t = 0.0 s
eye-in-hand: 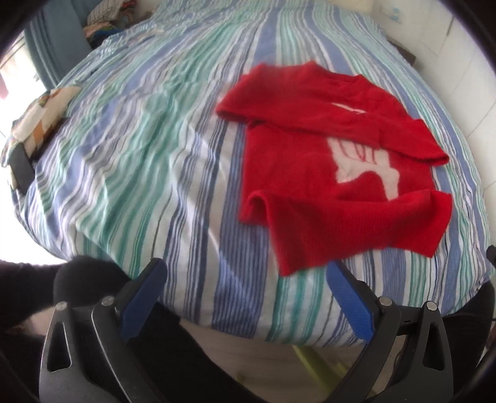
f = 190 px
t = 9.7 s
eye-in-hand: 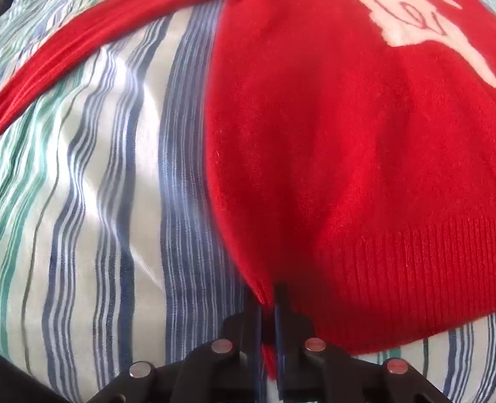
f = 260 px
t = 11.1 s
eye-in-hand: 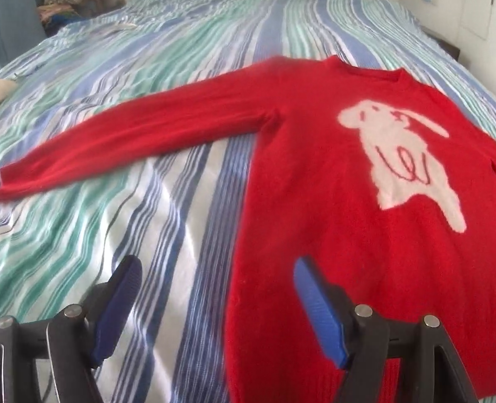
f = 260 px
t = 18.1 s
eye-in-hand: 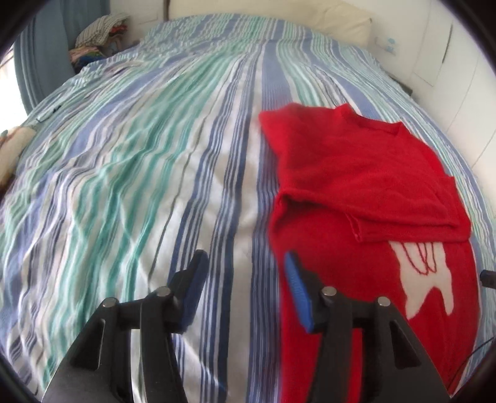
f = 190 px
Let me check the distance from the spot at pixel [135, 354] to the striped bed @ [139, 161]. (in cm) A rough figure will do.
18
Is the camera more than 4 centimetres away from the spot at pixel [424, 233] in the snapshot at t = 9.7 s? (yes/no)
Yes
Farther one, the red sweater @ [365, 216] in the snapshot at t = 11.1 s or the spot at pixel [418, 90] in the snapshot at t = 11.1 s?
spot at pixel [418, 90] in the snapshot at t = 11.1 s
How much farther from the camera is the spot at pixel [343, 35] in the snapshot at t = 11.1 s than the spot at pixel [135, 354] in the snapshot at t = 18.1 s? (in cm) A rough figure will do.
46
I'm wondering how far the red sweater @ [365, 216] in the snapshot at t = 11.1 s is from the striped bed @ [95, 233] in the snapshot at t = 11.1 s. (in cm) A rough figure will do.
22
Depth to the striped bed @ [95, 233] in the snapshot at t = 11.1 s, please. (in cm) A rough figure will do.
17
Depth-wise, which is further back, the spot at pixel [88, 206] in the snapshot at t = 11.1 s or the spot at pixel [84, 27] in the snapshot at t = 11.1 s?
spot at pixel [84, 27] in the snapshot at t = 11.1 s
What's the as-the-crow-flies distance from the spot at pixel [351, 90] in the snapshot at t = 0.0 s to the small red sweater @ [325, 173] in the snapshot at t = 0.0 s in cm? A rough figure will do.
26
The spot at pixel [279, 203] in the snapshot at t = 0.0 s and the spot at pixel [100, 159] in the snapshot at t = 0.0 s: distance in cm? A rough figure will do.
31
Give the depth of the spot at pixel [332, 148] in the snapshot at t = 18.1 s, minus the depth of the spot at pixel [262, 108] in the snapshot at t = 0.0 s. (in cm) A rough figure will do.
-7
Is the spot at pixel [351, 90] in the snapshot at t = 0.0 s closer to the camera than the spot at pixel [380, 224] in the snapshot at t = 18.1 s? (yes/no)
No
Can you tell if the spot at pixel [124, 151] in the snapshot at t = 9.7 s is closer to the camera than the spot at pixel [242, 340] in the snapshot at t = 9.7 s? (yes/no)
No
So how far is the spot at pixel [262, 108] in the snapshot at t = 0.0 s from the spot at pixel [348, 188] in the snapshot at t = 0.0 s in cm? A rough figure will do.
18
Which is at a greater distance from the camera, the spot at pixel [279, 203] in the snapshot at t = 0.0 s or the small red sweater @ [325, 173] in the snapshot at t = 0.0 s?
small red sweater @ [325, 173] in the snapshot at t = 0.0 s
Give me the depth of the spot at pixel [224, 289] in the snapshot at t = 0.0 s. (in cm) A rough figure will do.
19
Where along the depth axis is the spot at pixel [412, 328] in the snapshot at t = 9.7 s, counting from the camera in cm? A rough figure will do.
9
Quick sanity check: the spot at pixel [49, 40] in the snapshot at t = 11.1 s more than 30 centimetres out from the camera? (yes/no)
Yes
